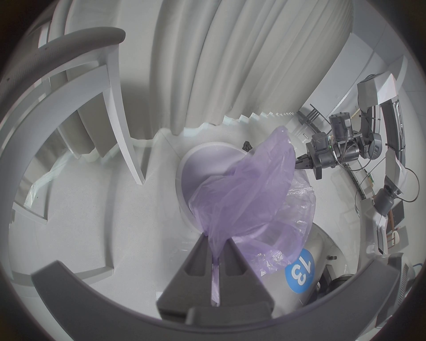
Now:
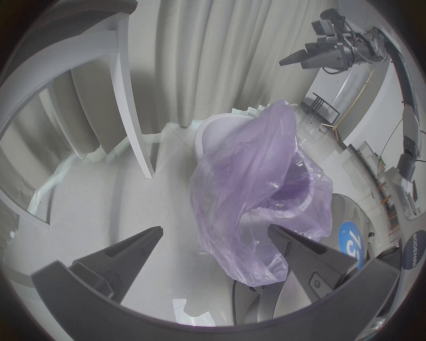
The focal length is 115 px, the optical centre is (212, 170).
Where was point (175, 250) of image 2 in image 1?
[160, 249]
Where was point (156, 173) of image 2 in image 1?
[147, 179]
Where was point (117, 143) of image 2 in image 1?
[112, 146]
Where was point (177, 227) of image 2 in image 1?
[163, 230]
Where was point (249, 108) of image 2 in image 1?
[242, 116]
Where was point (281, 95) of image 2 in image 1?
[276, 104]
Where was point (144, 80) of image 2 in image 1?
[139, 91]
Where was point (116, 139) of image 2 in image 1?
[111, 143]
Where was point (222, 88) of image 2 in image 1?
[216, 98]
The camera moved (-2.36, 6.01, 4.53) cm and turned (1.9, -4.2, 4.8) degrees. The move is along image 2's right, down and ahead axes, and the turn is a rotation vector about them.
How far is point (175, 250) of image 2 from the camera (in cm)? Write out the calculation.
Match in image 1: (160, 249)
Lens distortion: too large to triangulate
Depth ≈ 25.0 cm
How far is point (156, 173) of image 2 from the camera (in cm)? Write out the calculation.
Match in image 1: (147, 179)
Lens distortion: too large to triangulate
Depth ≈ 38.1 cm
